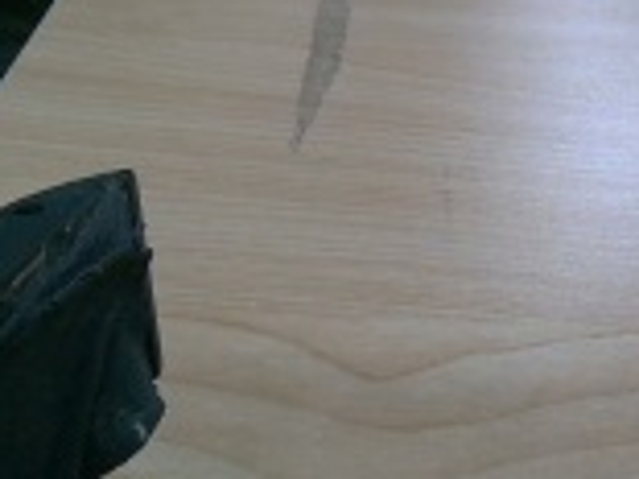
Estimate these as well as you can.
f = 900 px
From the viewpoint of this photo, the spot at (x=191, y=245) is 187 millimeters away.
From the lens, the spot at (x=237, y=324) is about 171 millimeters away.
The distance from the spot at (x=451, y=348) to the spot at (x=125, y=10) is 145 millimeters.
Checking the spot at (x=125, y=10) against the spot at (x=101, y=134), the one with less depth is the spot at (x=101, y=134).
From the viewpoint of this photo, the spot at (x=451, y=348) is 165 millimeters away.
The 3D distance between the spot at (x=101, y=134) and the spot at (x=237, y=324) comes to 68 millimeters.
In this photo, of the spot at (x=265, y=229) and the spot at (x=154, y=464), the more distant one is the spot at (x=265, y=229).
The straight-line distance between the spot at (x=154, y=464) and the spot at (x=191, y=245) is 51 millimeters.
